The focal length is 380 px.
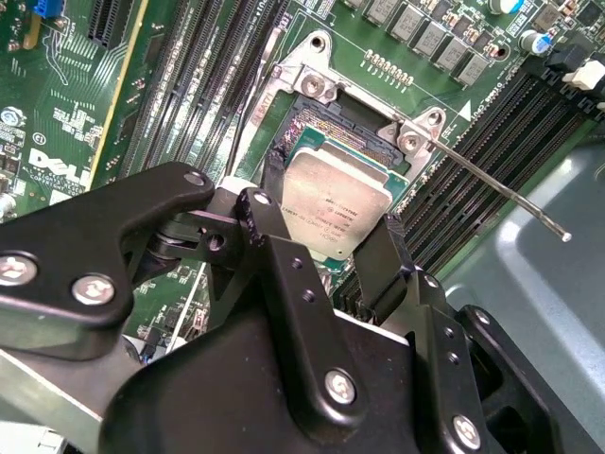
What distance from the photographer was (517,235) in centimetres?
17.6

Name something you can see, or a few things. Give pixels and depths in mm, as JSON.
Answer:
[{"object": "cpu", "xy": [333, 200], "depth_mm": 144}, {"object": "thin locking lever", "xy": [519, 199], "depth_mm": 108}]

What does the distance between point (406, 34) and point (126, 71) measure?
0.09 metres

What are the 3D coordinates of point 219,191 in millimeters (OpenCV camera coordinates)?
(-26, -11, 118)

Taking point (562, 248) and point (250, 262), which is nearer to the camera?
point (250, 262)

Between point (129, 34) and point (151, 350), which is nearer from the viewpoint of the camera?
point (129, 34)

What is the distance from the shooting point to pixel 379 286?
0.13 m

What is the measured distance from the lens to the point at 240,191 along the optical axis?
0.405ft

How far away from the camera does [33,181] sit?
16.4cm

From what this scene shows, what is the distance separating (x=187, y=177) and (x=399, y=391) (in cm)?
7.6

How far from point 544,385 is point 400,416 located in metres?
0.05

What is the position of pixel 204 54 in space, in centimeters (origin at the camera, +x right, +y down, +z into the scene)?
(-3.6, -6.3, 13.7)

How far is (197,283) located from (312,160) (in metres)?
0.10

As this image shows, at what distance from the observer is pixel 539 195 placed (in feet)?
0.57

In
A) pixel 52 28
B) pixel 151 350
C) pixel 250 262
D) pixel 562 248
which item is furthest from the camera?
pixel 151 350

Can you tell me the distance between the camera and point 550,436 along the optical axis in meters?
0.08

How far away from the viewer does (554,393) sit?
0.305 ft

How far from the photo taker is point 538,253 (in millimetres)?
164
